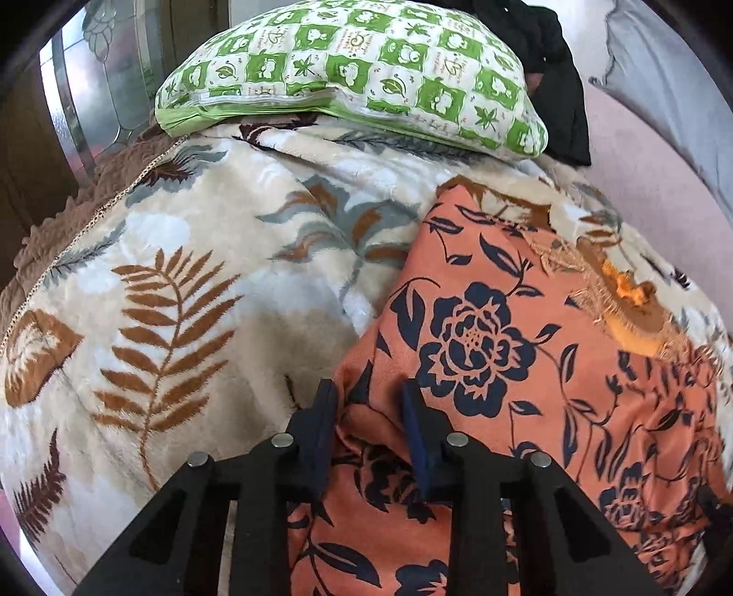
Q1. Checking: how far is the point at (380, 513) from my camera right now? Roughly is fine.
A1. roughly 10 cm

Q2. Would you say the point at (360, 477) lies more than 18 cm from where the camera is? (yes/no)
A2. no

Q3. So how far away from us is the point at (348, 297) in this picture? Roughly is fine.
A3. roughly 16 cm

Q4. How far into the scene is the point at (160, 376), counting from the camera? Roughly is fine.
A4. roughly 13 cm

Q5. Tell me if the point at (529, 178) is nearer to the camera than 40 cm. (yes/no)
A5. yes

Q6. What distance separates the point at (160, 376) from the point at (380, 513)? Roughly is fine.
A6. roughly 14 cm

